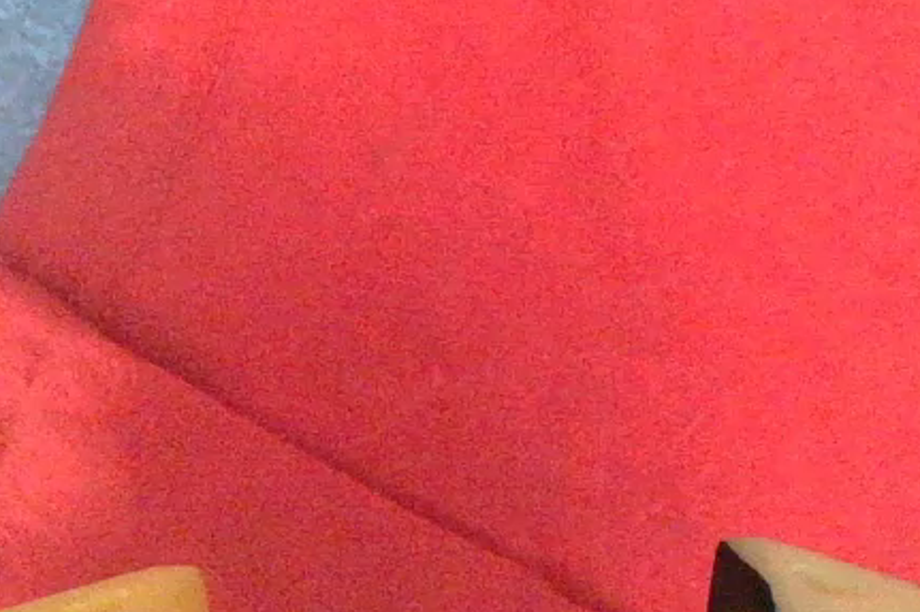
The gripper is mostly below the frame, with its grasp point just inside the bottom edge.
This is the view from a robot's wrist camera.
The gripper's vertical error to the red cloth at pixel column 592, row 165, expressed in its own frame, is 0.033m up.
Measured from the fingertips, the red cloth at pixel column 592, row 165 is 0.062m away.
